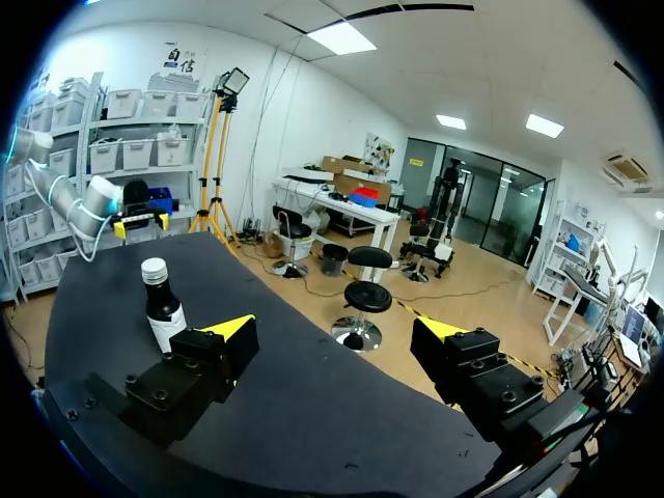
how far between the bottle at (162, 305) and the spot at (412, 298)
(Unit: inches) ~82.1in
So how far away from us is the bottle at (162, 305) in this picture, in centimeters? ~23.9cm
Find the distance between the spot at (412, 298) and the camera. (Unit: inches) ~79.7in
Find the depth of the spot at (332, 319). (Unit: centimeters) ~156.4cm
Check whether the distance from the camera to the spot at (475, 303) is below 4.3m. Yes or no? yes
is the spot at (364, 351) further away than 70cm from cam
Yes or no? yes
